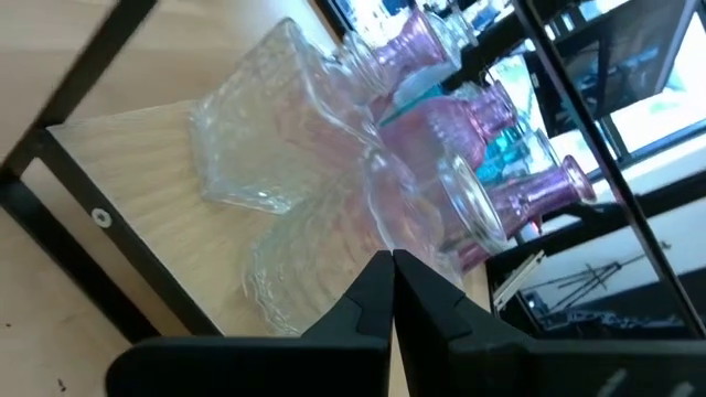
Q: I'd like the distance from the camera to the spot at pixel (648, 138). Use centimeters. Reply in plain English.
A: It's roughly 338.8 cm from the lens.
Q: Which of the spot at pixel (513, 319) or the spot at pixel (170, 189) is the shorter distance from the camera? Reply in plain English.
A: The spot at pixel (170, 189) is closer.
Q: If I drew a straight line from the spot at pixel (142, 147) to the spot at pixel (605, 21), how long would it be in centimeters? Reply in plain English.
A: About 103.7 cm, straight-line.
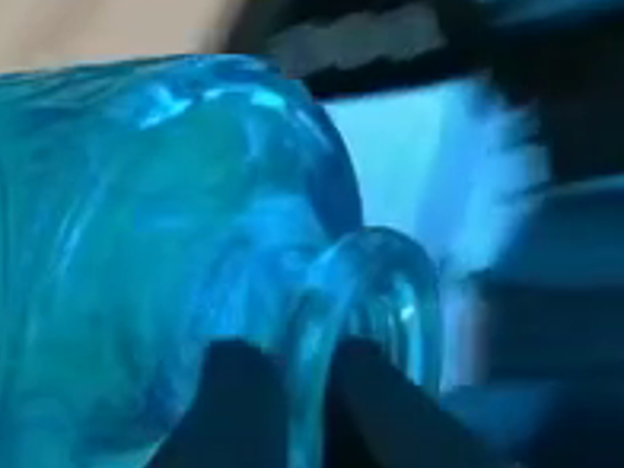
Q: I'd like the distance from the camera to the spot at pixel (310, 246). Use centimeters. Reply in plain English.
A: It's roughly 11.8 cm from the lens.
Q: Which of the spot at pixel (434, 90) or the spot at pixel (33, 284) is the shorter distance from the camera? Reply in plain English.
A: The spot at pixel (33, 284) is closer.
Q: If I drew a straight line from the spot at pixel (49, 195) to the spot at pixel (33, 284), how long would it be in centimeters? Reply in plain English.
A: About 1.0 cm, straight-line.
